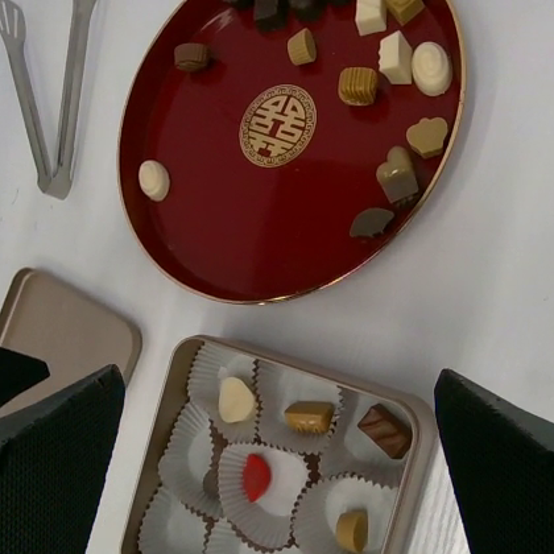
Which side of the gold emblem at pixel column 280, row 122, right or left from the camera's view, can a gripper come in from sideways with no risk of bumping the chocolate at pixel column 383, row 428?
left
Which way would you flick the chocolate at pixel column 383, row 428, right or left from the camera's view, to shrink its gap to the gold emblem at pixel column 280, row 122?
left
